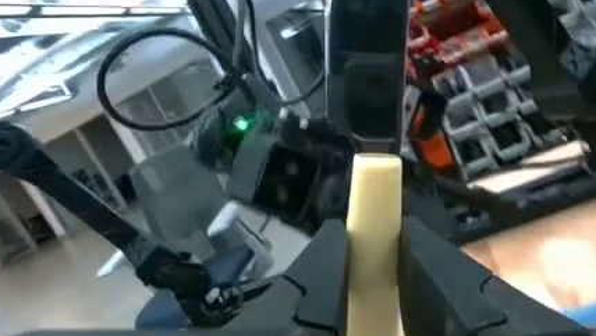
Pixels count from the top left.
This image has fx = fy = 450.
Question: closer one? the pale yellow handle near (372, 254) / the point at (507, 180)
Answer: the pale yellow handle near (372, 254)

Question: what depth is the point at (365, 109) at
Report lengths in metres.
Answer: 0.094 m

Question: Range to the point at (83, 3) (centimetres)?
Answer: 447.9 cm

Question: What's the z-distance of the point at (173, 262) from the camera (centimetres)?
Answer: 66.9 cm

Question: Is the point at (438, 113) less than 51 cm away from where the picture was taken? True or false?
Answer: true

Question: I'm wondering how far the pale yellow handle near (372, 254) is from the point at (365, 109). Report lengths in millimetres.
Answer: 31 mm

